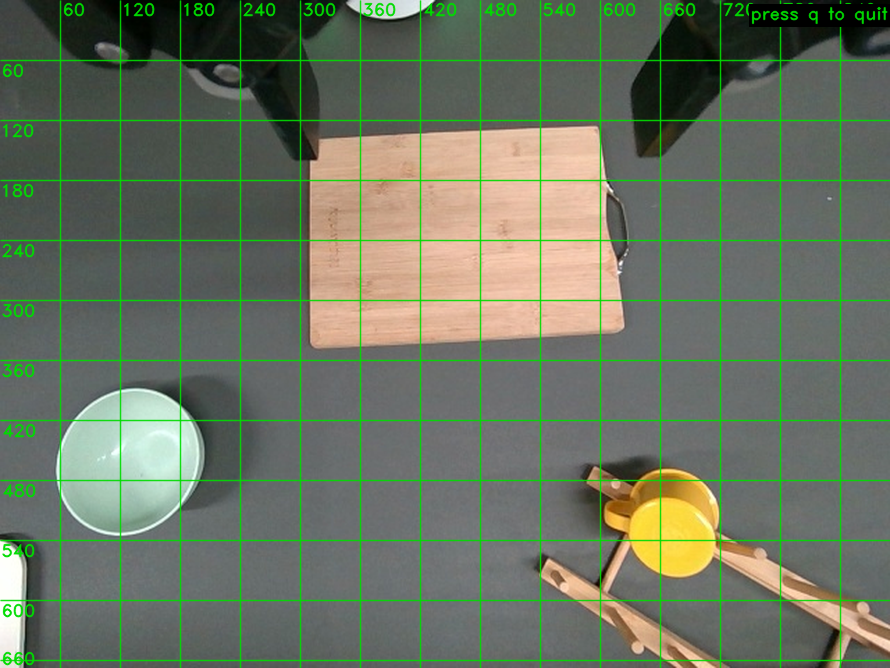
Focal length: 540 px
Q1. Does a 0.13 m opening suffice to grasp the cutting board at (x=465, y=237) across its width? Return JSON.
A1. {"value": false}

